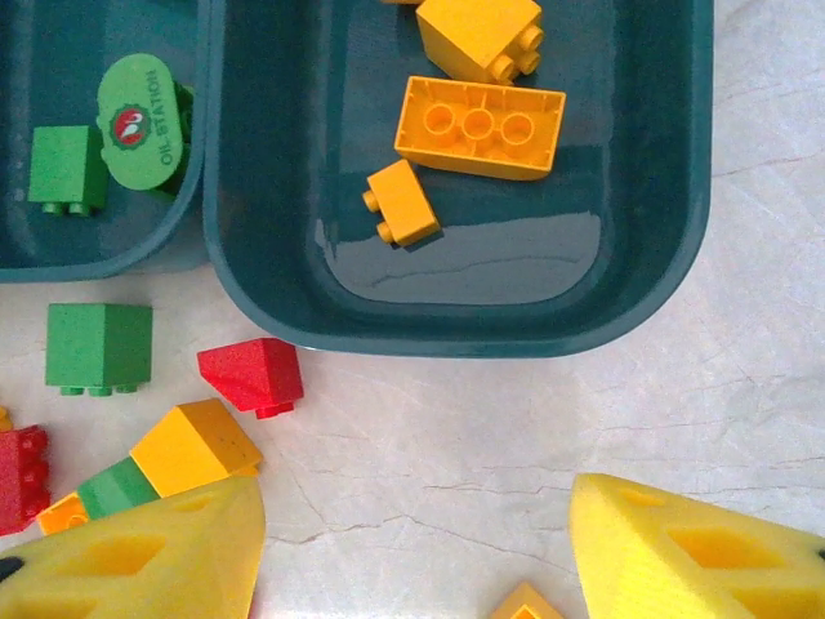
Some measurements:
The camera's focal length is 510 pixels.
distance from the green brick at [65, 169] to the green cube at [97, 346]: 9cm
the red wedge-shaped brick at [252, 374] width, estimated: 4cm
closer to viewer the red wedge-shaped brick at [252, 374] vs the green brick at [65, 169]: The red wedge-shaped brick
